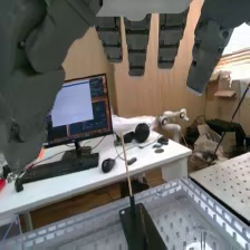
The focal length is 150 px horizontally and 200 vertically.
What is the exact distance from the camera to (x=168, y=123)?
8.657 ft

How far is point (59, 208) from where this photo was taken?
1.820 metres

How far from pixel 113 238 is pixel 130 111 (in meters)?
2.272

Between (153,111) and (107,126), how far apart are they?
1.807 metres

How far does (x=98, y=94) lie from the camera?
102.6cm

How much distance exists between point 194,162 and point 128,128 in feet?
4.446

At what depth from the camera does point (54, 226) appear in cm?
39.6

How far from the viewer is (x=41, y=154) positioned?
0.959 meters

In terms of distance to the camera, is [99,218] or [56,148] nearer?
[99,218]

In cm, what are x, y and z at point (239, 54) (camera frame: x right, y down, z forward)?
(195.4, -91.9, 262.7)

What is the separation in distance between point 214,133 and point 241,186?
2157mm

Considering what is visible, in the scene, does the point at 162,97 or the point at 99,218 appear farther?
the point at 162,97

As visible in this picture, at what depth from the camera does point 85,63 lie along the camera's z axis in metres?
2.492

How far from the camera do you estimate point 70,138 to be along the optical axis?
100.5 centimetres

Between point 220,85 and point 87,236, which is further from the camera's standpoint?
point 220,85

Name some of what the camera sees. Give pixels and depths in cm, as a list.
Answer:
- white desk [84, 182]: 71.4 cm

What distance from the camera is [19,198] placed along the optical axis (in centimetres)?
67.9

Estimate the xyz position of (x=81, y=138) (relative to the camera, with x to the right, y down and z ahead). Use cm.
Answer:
(-29.5, 6.7, 101.4)
